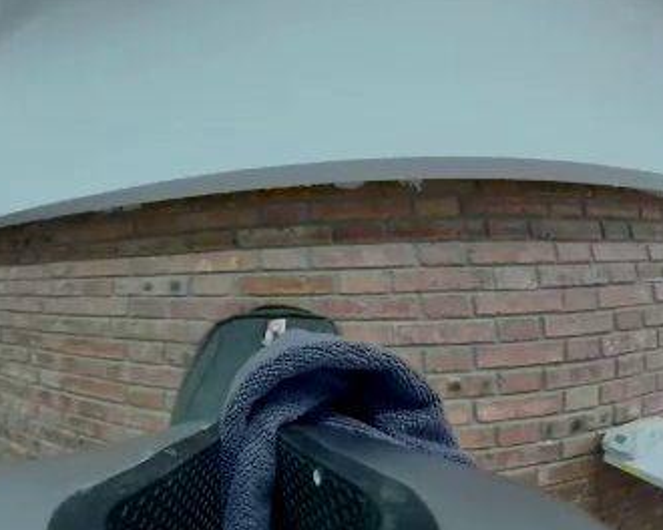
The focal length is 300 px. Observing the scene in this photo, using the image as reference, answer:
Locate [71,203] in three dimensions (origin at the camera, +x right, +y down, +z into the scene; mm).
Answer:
(-698, -180, 628)

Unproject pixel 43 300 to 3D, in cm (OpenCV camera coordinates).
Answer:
(-90.8, 11.1, 68.8)

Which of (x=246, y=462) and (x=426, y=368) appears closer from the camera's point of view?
(x=246, y=462)

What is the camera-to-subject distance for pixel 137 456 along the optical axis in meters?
0.060

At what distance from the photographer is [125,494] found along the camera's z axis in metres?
0.043

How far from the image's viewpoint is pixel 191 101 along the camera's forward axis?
65.5cm

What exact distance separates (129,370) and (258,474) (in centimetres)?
77.8

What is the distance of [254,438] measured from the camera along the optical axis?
0.089m

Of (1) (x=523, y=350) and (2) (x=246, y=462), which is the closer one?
(2) (x=246, y=462)

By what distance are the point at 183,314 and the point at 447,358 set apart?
0.624m

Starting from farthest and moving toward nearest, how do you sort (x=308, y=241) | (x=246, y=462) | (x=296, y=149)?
(x=308, y=241)
(x=296, y=149)
(x=246, y=462)

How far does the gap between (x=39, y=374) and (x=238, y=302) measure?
2.381ft

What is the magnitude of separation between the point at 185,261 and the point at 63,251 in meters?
0.473

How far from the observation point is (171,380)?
64.6 cm

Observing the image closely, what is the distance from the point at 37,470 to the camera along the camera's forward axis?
3.8 cm

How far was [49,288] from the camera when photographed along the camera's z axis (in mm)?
697

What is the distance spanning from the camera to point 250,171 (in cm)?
61.9
